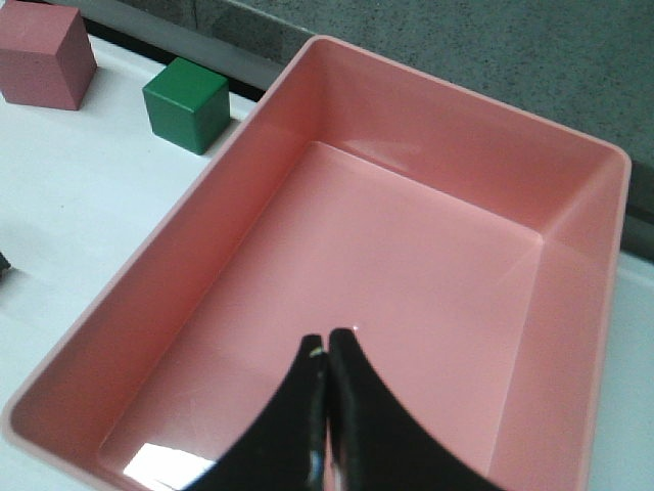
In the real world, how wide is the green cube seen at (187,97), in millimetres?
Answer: approx. 72 mm
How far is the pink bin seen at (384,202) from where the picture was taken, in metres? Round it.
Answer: approx. 0.42 m
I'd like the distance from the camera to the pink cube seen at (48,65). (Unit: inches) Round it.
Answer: approx. 16 in
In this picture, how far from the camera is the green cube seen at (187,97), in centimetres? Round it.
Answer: approx. 40 cm
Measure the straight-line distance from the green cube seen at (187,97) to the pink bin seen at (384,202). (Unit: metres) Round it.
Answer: approx. 0.18 m
